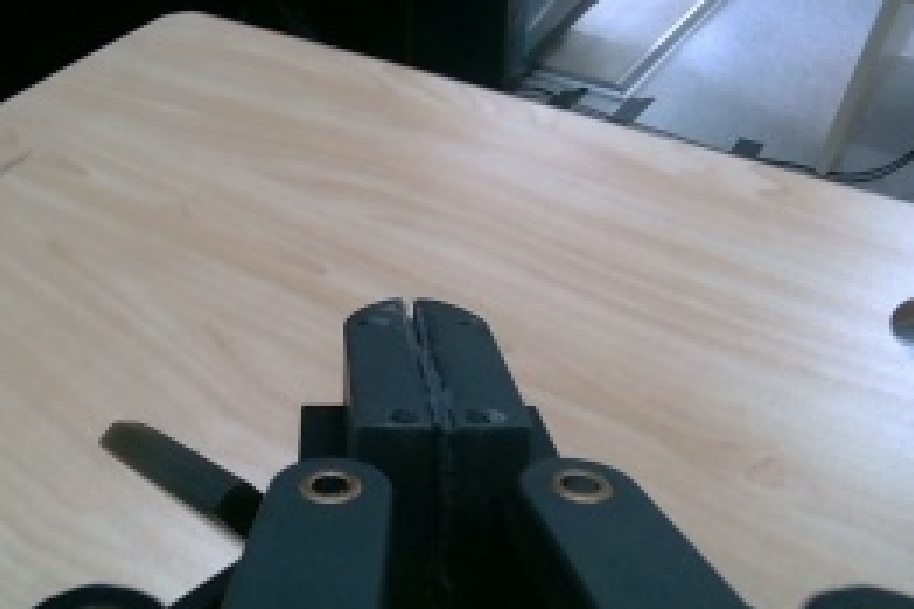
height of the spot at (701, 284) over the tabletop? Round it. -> 0cm
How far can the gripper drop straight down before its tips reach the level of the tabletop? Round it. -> 16cm
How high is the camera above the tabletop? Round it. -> 24cm
